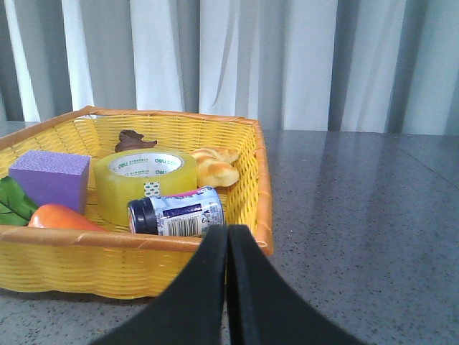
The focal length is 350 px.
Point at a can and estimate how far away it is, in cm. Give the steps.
Location: (187, 213)
Endpoints: (129, 224), (222, 207)
Size in the image = sqrt((222 - 129)^2 + (224 - 207)^2) = 95 px
Physical size: about 8.2 cm
Distance = focal length * physical size / size in the image = 350 * 8.2 / 95 = 30.2 cm
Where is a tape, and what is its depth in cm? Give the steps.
Location: (115, 170)
Endpoints: (96, 192), (196, 178)
Size in the image = sqrt((196 - 96)^2 + (192 - 178)^2) = 101 px
Physical size: about 10.5 cm
Distance = focal length * physical size / size in the image = 350 * 10.5 / 101 = 36.4 cm
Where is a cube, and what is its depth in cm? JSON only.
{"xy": [51, 177], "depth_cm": 32.7}
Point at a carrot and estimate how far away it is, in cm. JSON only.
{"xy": [50, 215], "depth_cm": 29.1}
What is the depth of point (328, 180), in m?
0.516
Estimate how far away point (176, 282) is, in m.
0.078
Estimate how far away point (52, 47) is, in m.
0.747
